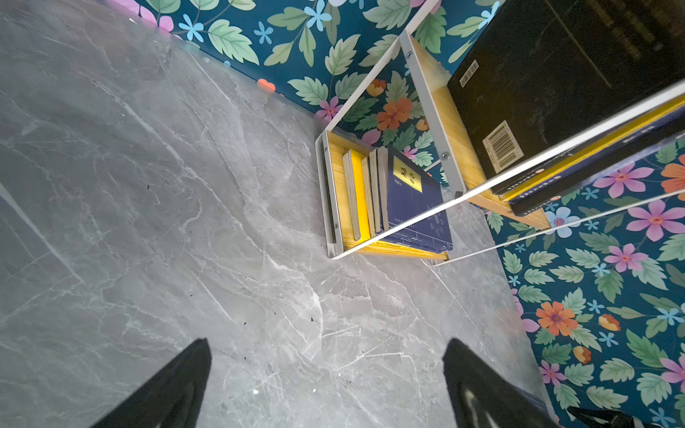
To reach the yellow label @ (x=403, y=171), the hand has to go right.
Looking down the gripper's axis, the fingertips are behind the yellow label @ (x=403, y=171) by 322 millimetres.
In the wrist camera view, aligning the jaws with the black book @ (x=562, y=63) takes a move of 186 millimetres right and 104 millimetres up.
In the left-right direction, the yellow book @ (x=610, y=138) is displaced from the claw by 214 millimetres right.
